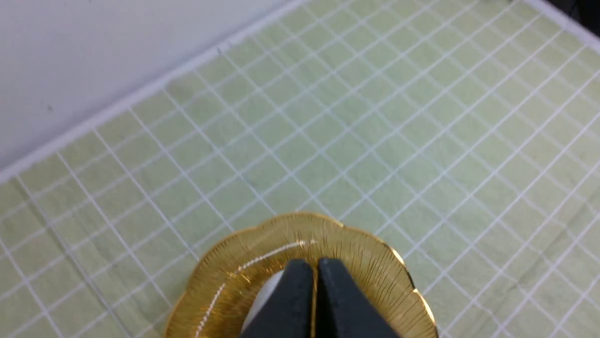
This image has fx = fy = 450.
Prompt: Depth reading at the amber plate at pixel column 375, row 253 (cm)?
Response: 46.5 cm

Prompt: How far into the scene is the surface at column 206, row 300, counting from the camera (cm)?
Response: 43.8 cm

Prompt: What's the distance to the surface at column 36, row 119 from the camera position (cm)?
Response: 51.8 cm

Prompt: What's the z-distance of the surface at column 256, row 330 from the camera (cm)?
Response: 8.1 cm

